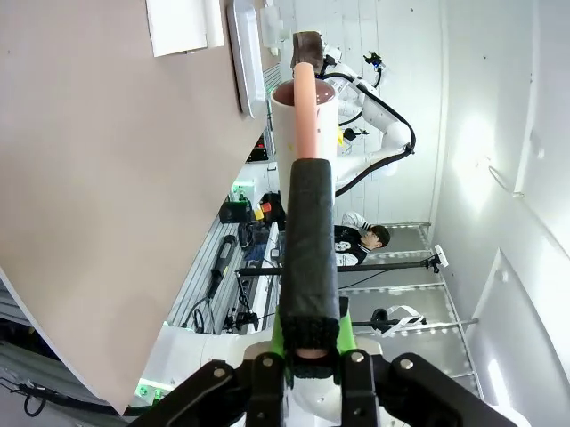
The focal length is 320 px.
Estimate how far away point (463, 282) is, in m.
3.223
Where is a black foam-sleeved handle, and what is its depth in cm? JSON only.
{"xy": [309, 311], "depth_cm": 9.9}
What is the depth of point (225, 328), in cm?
105.6
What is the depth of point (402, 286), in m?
3.568
